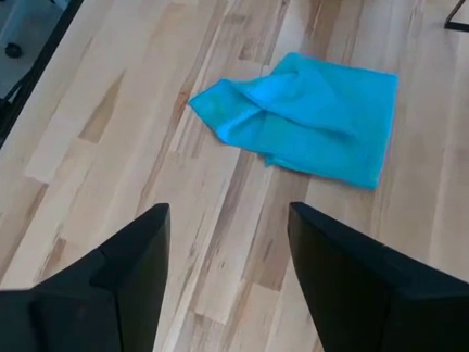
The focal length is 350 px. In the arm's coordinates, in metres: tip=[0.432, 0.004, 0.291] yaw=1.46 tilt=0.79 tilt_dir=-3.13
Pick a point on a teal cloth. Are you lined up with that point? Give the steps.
Teal cloth: at (307, 116)
Going straight down, the gripper lands at: (245, 285)
Error right in the picture: about 0.083 m
Error up in the picture: about 0.184 m
Picture right, in the arm's axes = (cos(yaw), sin(yaw)) = (cos(1.46), sin(1.46)) = (0.111, 0.994)
Picture up, in the arm's axes = (-sin(yaw), cos(yaw)) = (-0.994, 0.111)
Move = error right * picture right + error up * picture up = 0.083 * (0.111, 0.994) + 0.184 * (-0.994, 0.111) = (-0.174, 0.103) m
Target = tip + move = (0.432, 0.004) + (-0.174, 0.103) = (0.258, 0.107) m
Distance to move = sqrt((-0.174)^2 + 0.103^2) = 0.202 m
Lined up (within 0.02 m)? 0.202 >= 0.02, so no
